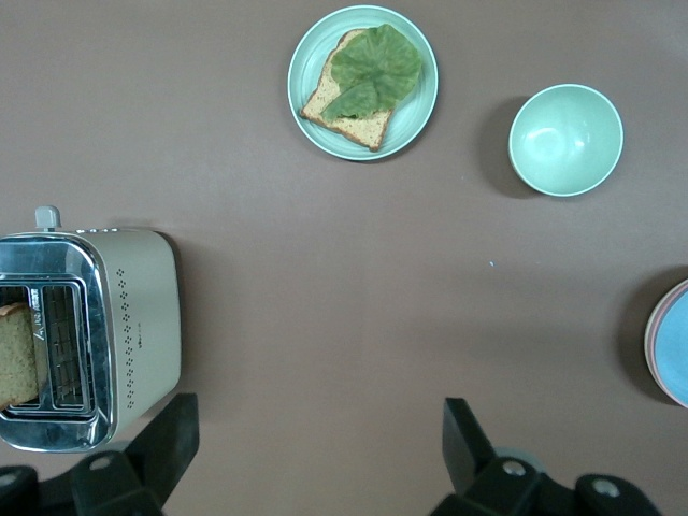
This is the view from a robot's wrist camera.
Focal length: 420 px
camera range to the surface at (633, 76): 53cm
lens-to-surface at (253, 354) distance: 62cm
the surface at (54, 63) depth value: 59cm
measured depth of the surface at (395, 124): 55cm
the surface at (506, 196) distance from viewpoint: 56cm
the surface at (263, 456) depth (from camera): 63cm
